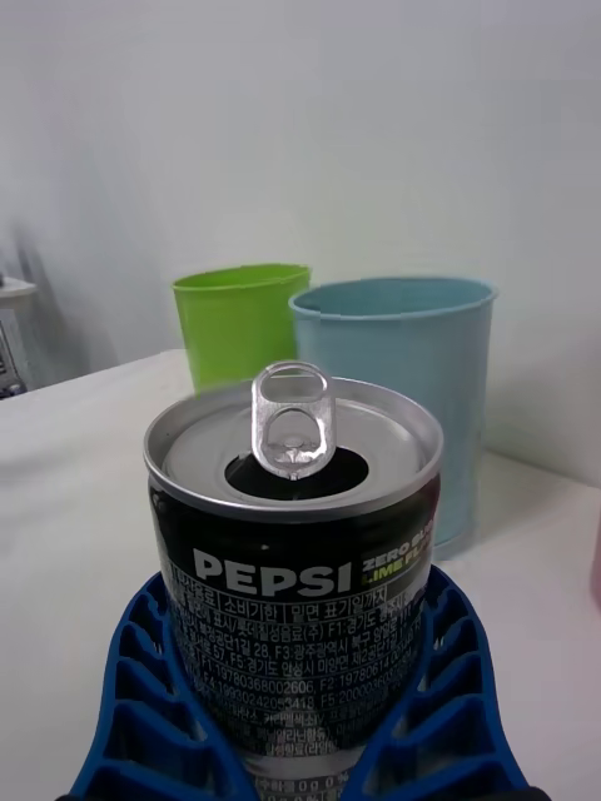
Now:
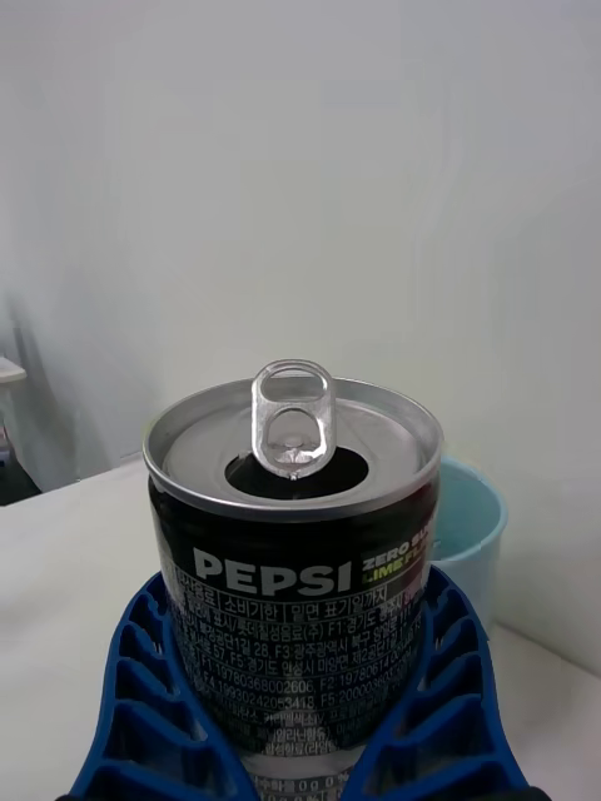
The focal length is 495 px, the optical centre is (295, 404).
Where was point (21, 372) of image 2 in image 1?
[30, 286]
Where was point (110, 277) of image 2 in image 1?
[117, 175]
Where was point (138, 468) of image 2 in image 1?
[151, 360]
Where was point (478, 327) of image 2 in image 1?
[474, 161]
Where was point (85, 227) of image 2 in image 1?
[89, 125]
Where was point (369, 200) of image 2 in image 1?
[374, 48]
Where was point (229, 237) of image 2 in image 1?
[237, 110]
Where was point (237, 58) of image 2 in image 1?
out of view
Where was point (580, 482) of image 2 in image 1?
[561, 298]
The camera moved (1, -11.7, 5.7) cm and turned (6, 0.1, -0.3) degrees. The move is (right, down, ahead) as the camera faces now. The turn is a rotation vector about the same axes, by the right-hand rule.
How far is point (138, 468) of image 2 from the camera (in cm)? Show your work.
In image 1: (151, 360)
Lens distortion: small
Corrected for the turn = (151, 360) rotated by (-6, -0.1, 0.3) degrees = (151, 411)
Shift in y = 411 - 468 = -57 px
Pixels from centre = 411 - 404 = 7 px
Depth = (focal length × move down - pixels from centre × move ahead) / shift = (495 × (-11.7) - 7 × 5.7) / (-57) = (-5791.5 - 39.9) / (-57) = -5831.4 / (-57) = 102.3 cm
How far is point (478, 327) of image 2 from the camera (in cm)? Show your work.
In image 1: (474, 161)
Lens distortion: small
Corrected for the turn = (474, 161) rotated by (-6, -0.1, 0.3) degrees = (466, 223)
Shift in y = 223 - 327 = -104 px
Pixels from centre = 223 - 404 = -181 px
Depth = (focal length × move down - pixels from centre × move ahead) / shift = (495 × (-11.7) - (-181) × 5.7) / (-104) = (-5791.5 - (-1031.7)) / (-104) = -4759.8 / (-104) = 45.8 cm
